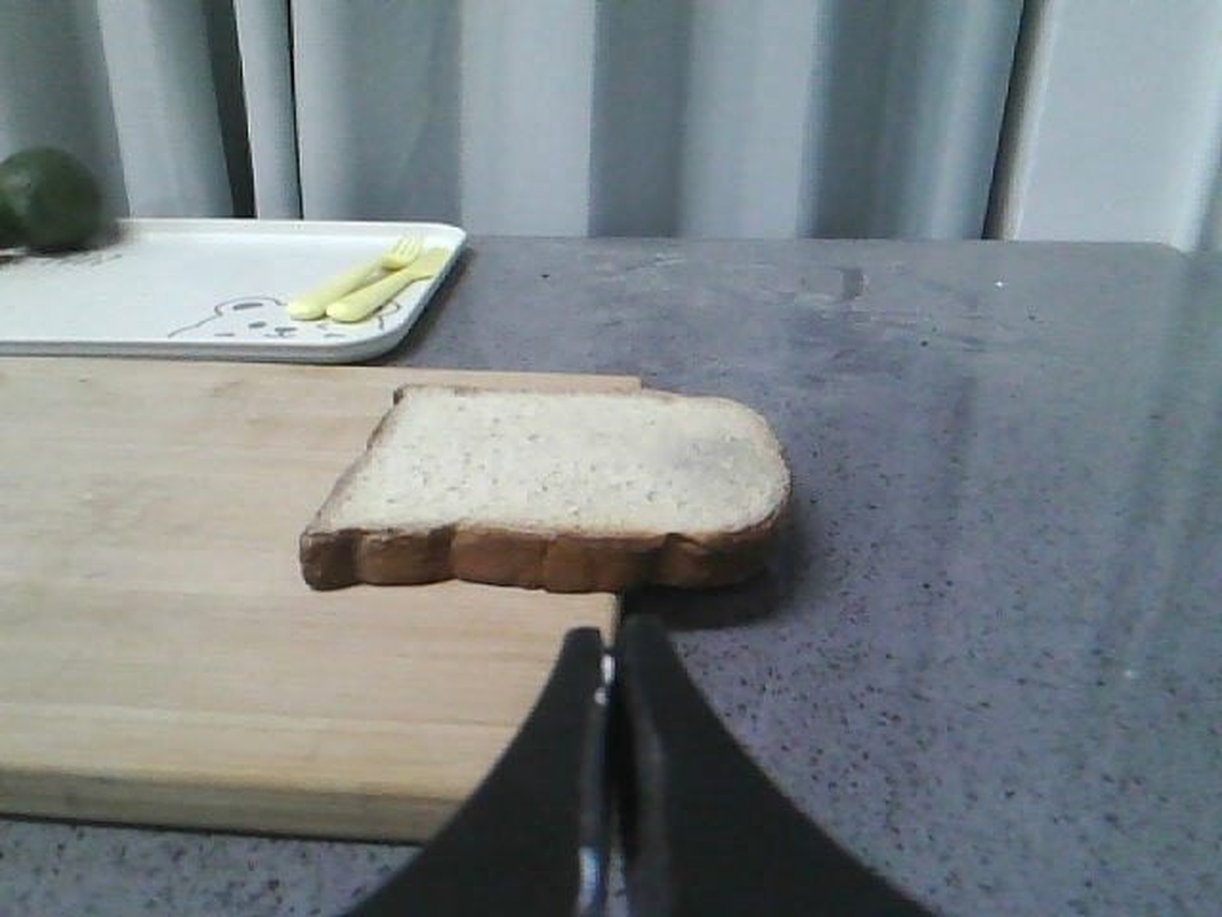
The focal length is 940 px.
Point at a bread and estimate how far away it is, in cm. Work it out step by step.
Position in the image: (562, 491)
Edges: (335, 487), (788, 491)
Apparent span = sqrt((788 - 335)^2 + (491 - 487)^2) = 453 px
True span ≈ 13.3 cm
Depth = focal length * true span / apparent span = 940 * 13.3 / 453 = 27.6 cm
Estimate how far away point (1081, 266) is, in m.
0.638
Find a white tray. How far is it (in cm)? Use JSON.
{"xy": [188, 287], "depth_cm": 57.0}
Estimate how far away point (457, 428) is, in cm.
31.4
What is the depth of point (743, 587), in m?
0.288
